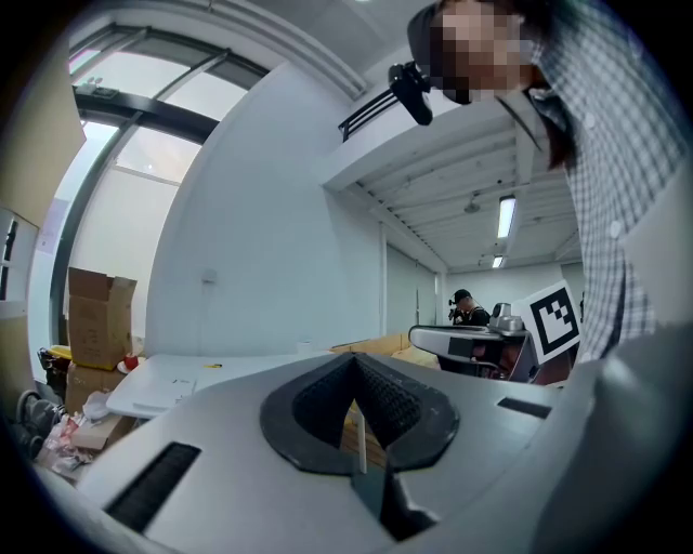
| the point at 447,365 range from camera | 0.17 metres |
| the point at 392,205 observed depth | 2.29 metres |
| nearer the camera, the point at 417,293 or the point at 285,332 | the point at 285,332 |
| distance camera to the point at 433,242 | 3.36 metres |
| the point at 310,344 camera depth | 0.93 metres |
